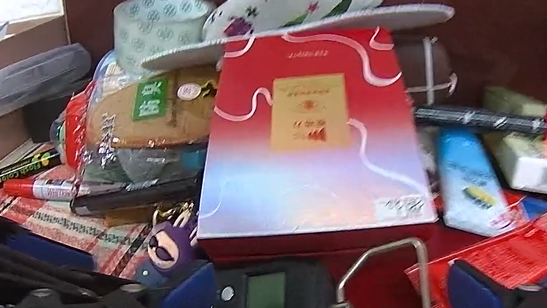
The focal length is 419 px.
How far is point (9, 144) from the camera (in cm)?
35.5
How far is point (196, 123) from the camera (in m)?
0.259
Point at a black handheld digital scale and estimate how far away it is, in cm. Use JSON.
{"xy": [261, 306], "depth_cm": 16.5}
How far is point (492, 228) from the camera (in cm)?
21.3
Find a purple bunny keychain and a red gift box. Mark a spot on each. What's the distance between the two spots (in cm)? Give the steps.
Purple bunny keychain: pixel (169, 247), depth ≈ 19.7 cm
Red gift box: pixel (316, 138), depth ≈ 19.7 cm
Difference in the image plane ≈ 9.2 cm
Depth difference = 19.7 − 19.7 = 0.0 cm
Distance = √(difference in the image plane² + depth difference²) = √(9.2² + 0.0²) = 9.2 cm
